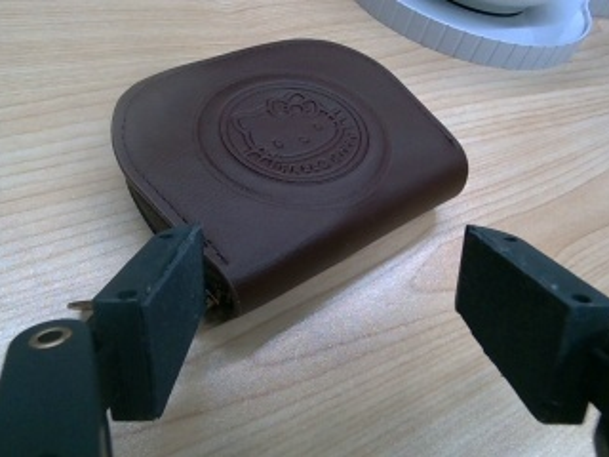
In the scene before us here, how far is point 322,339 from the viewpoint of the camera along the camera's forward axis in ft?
0.406

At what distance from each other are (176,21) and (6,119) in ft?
0.320

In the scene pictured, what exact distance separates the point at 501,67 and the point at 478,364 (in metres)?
0.189

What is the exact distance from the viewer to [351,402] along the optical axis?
0.115m

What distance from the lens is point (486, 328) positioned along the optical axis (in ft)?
0.293

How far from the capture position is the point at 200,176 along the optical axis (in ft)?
0.389

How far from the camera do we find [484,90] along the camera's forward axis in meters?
0.226

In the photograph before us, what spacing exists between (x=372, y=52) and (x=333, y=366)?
17.6cm

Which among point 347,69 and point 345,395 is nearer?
point 345,395

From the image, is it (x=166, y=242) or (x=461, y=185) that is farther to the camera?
(x=461, y=185)

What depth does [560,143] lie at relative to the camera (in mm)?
210

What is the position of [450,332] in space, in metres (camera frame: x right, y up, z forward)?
(0.047, -0.033, 0.134)

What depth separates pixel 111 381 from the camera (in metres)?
0.065

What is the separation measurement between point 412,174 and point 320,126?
34 millimetres

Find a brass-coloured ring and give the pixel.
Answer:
(50, 336)

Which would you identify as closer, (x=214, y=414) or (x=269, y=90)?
(x=214, y=414)

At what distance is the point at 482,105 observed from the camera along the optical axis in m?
0.217

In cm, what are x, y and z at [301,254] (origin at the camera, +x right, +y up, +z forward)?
(-0.1, -0.7, 11.5)
